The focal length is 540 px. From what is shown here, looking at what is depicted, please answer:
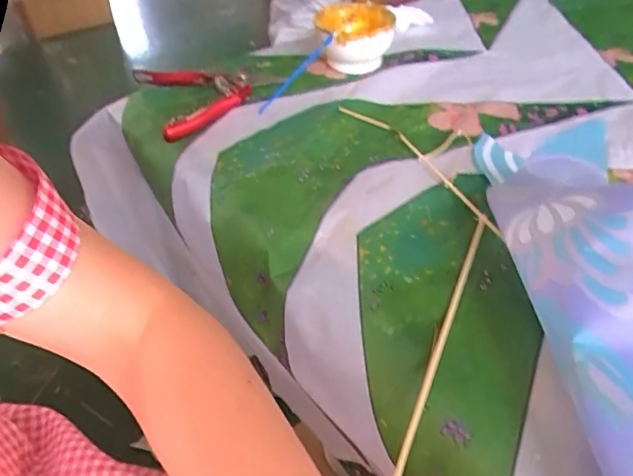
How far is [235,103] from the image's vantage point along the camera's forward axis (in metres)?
0.594

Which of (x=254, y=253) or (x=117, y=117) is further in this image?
(x=117, y=117)

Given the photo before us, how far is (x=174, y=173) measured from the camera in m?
0.547

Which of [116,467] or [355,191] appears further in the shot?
[355,191]

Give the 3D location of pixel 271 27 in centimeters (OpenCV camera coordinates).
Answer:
(-20.3, -95.0, 245.1)

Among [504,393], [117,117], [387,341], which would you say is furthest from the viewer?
[117,117]

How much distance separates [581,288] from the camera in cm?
32.0

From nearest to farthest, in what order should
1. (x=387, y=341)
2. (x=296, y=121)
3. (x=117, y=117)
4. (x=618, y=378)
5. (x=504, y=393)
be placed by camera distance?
(x=618, y=378)
(x=504, y=393)
(x=387, y=341)
(x=296, y=121)
(x=117, y=117)

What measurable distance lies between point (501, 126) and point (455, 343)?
0.916 ft

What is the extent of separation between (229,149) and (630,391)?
15.83 inches

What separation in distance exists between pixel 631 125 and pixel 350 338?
386 millimetres

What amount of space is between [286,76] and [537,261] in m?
0.409

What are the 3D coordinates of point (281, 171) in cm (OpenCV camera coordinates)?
(-3.3, -6.3, 51.2)

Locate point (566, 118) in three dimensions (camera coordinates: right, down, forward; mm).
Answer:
(261, -124, 567)

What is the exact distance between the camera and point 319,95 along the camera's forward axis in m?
0.606

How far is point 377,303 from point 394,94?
0.352 metres

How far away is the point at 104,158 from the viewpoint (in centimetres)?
70.2

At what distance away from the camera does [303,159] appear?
0.528 metres

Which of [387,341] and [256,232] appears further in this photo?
[256,232]

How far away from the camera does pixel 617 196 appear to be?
349 millimetres

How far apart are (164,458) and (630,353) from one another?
0.823ft

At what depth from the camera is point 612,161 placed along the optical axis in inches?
19.56

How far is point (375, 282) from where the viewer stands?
1.313ft
